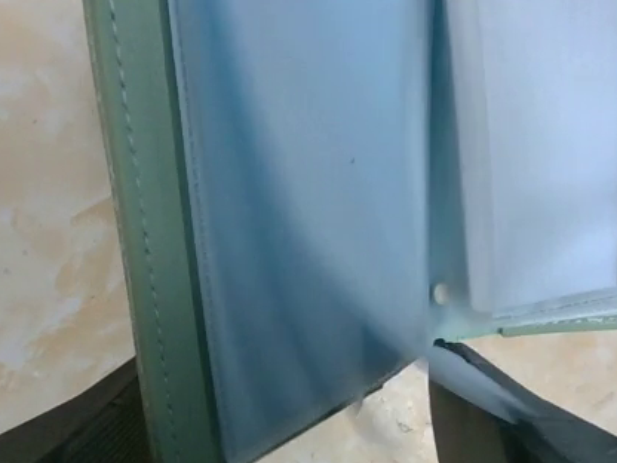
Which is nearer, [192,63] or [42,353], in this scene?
[192,63]

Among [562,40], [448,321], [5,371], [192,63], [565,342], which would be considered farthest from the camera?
[565,342]

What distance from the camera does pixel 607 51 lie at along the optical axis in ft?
0.424

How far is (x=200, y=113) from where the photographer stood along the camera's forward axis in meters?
0.093

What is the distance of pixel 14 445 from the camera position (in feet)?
0.265

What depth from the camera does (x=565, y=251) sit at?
14.5 cm

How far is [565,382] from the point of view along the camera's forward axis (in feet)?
0.904

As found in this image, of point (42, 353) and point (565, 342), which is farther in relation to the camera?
point (565, 342)

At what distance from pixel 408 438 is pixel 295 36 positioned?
18.8 centimetres

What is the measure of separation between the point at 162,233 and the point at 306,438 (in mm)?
167

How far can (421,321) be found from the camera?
0.141 m

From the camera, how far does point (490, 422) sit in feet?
0.318

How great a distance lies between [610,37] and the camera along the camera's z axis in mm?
128

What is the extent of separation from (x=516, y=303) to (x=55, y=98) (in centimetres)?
17.2

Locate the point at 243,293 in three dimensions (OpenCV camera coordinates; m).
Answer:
(-0.010, 0.010, 0.103)

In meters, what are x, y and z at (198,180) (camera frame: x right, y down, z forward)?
(-0.016, -0.007, 0.094)

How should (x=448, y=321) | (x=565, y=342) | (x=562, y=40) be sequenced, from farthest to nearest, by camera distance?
(x=565, y=342) → (x=448, y=321) → (x=562, y=40)

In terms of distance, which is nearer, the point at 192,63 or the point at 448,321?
the point at 192,63

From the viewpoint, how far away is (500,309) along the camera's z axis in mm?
147

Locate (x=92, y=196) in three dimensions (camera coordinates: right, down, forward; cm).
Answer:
(-7.6, -1.2, 22.7)

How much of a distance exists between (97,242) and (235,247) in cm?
13.9

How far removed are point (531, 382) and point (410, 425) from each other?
6.0cm
